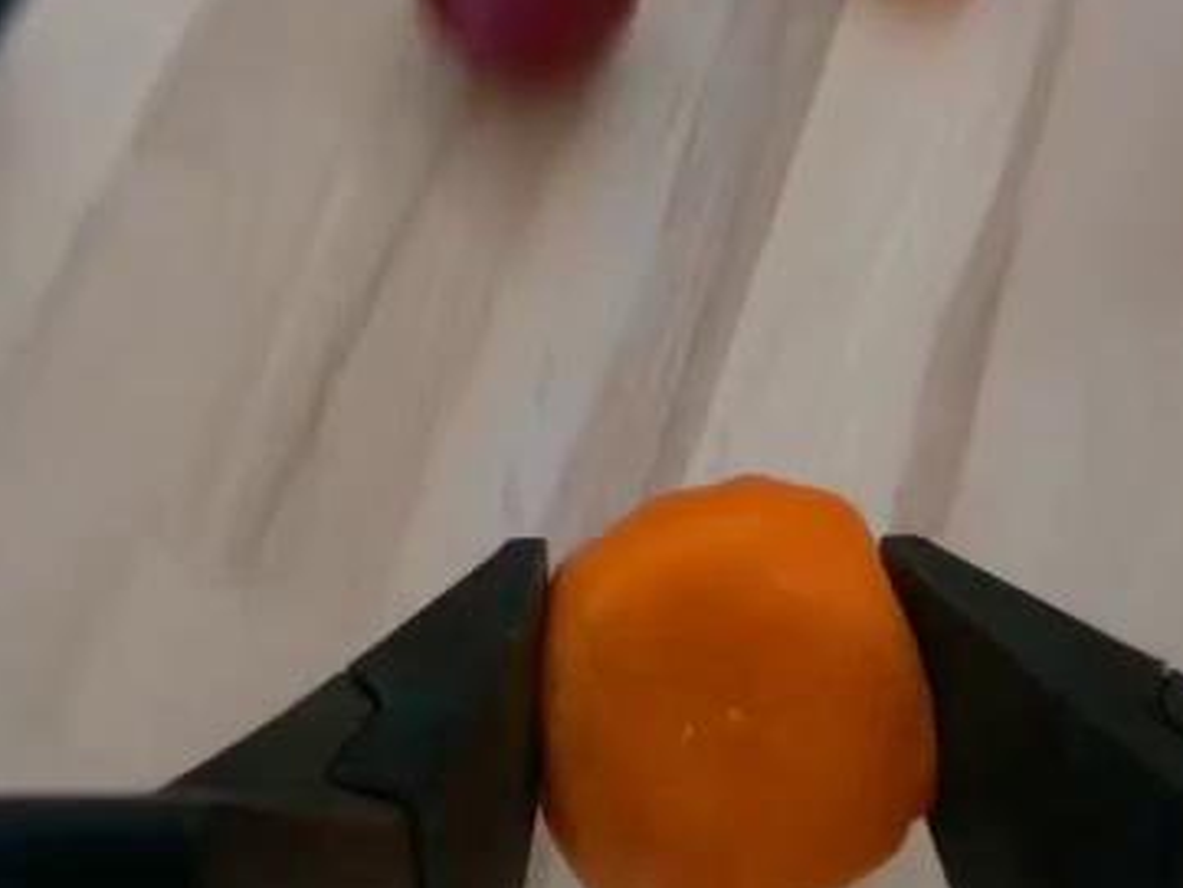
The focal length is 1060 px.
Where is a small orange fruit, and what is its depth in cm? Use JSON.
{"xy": [738, 689], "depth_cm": 8.9}
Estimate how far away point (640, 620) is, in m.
0.090
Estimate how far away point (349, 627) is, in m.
0.192
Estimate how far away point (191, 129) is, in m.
0.232
